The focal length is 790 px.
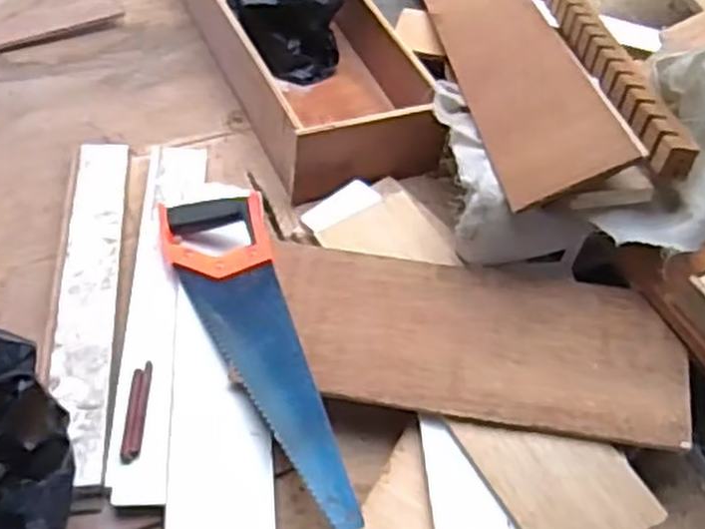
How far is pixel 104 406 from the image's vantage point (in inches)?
31.31

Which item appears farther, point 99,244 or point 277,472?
point 99,244

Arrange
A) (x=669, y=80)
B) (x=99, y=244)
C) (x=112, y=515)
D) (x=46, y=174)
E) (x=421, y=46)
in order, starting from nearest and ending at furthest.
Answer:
(x=112, y=515) < (x=669, y=80) < (x=99, y=244) < (x=46, y=174) < (x=421, y=46)

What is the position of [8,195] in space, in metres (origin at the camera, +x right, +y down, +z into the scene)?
(-0.440, -0.089, 1.013)

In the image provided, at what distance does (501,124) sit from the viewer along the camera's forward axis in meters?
0.909

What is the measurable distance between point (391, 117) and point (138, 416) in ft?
1.476

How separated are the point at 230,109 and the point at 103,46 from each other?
25.0 cm

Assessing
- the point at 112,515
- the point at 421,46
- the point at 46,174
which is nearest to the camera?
the point at 112,515

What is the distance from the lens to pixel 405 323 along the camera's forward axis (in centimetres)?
82.7

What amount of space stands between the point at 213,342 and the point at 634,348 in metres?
0.438

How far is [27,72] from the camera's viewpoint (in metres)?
1.173

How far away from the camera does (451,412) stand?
0.775m

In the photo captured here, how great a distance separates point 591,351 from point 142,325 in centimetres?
47.6

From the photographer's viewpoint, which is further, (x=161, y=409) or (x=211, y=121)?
(x=211, y=121)

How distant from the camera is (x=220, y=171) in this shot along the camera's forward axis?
3.453 feet

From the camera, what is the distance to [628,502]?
0.729 m

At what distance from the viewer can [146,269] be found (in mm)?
908

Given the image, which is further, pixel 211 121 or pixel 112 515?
pixel 211 121

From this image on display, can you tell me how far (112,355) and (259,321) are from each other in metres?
0.159

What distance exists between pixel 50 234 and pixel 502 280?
0.553 metres

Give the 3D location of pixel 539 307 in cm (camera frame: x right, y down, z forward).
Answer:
(20.0, 4.6, 83.9)

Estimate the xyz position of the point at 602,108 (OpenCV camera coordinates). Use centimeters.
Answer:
(26.6, -16.6, 83.5)

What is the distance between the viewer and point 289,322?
2.735ft
